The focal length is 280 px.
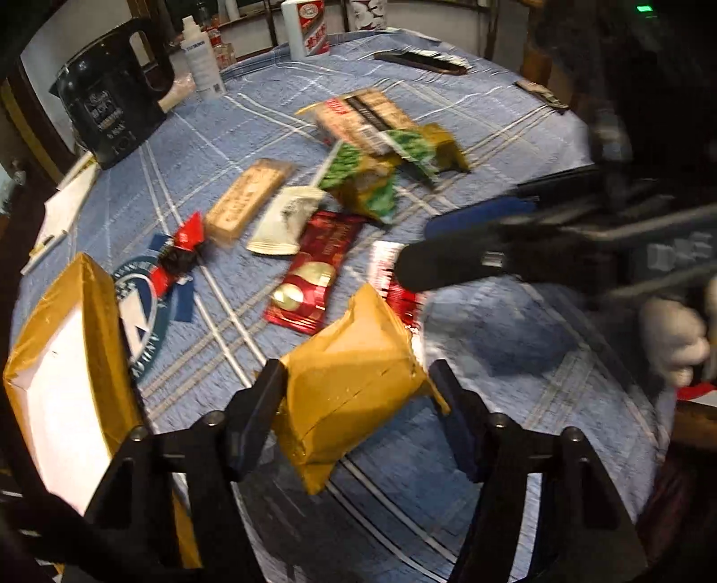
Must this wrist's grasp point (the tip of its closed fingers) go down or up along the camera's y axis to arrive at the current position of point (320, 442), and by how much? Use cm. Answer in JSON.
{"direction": "down", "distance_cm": 2.0}

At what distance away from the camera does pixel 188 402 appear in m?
0.13

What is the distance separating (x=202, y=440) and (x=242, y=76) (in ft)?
1.83

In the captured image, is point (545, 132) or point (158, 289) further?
point (545, 132)

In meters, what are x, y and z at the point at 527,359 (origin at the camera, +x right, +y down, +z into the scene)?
(0.093, 0.035, 0.126)

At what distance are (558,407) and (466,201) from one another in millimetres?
149

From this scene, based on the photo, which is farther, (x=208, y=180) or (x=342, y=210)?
(x=208, y=180)

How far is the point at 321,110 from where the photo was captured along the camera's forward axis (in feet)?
0.62

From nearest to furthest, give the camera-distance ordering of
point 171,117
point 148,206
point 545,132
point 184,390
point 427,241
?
point 427,241 → point 184,390 → point 148,206 → point 545,132 → point 171,117

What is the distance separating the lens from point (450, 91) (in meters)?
0.27

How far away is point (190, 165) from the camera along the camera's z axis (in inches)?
9.10

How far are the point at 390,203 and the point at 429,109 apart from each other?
0.596 ft

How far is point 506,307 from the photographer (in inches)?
5.54

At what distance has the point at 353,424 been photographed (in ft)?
0.31

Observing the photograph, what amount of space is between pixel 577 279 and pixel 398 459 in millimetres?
107

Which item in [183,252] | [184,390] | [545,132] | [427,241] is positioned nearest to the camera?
[427,241]

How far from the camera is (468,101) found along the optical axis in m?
0.26

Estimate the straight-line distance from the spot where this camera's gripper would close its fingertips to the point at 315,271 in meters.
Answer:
0.05

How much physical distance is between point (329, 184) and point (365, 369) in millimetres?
99

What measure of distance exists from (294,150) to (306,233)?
0.365ft

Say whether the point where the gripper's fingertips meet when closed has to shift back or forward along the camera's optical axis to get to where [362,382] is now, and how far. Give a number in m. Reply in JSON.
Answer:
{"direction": "back", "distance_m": 0.035}

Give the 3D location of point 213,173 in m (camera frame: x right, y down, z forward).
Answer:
(-0.134, -0.115, 0.217)

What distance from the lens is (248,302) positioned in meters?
0.15

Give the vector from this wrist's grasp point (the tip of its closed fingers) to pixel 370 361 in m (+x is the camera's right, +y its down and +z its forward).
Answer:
(0.006, -0.011, -0.033)

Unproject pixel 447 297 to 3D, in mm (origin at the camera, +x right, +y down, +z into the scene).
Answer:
(50, 1, 146)

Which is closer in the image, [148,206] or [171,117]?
[148,206]

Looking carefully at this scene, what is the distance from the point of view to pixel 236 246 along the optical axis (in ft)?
0.57
